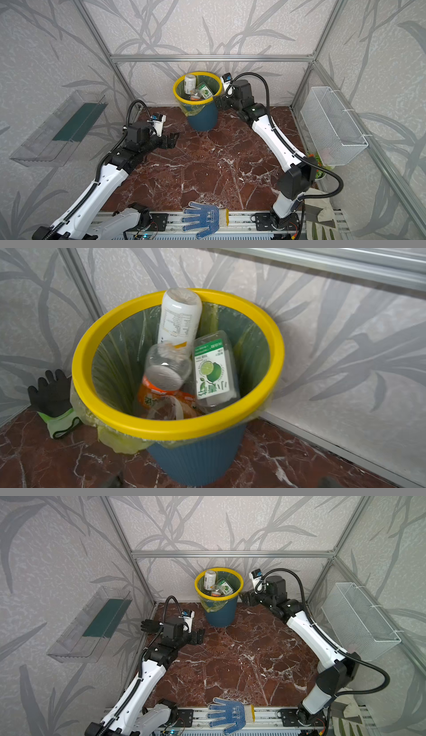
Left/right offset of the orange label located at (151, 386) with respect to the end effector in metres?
left 0.090 m
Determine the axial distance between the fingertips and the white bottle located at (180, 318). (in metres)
about 0.253 m
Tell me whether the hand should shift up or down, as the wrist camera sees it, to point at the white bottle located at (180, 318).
up
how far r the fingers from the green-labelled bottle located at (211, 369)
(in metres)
about 0.227 m
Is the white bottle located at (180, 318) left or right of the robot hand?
left
